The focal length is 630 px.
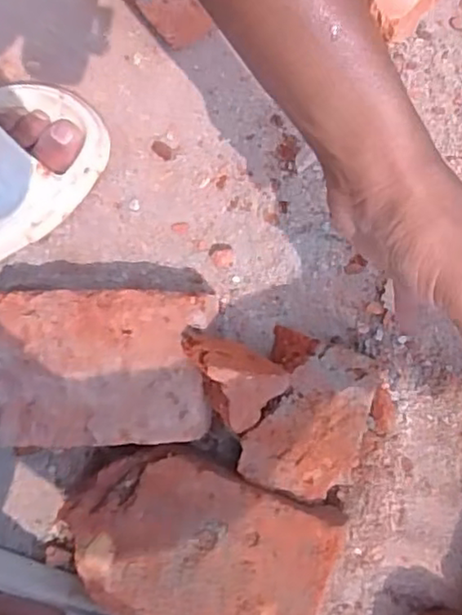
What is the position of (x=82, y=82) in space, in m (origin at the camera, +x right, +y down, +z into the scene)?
(-0.124, -0.195, 0.554)

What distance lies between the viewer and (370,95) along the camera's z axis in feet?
0.754

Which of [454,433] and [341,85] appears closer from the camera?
[341,85]

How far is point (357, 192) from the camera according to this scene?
25.1cm

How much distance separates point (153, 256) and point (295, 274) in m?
0.116

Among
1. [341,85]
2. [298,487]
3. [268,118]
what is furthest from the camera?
[268,118]

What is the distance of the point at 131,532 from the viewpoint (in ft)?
1.542

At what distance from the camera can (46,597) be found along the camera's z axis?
502 mm

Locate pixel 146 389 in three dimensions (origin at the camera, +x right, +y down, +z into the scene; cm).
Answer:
(-5.4, 5.3, 47.2)

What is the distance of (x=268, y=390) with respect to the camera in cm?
44.3

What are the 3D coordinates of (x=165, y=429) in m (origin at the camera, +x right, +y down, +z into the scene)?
(-0.040, 0.080, 0.469)

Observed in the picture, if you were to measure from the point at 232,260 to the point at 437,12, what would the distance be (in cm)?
27.4

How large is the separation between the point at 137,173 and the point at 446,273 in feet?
1.188

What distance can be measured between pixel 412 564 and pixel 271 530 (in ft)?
0.398

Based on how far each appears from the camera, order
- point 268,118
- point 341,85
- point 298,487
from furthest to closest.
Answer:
point 268,118
point 298,487
point 341,85

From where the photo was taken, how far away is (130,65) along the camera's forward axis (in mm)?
545

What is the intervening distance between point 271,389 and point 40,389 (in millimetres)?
163

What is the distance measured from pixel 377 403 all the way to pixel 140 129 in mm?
296

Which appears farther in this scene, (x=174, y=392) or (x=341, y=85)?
(x=174, y=392)

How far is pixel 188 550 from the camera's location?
0.456 metres

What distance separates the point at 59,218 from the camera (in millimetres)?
536

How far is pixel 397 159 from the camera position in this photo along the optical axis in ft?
0.780

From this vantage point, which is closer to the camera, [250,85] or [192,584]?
[192,584]
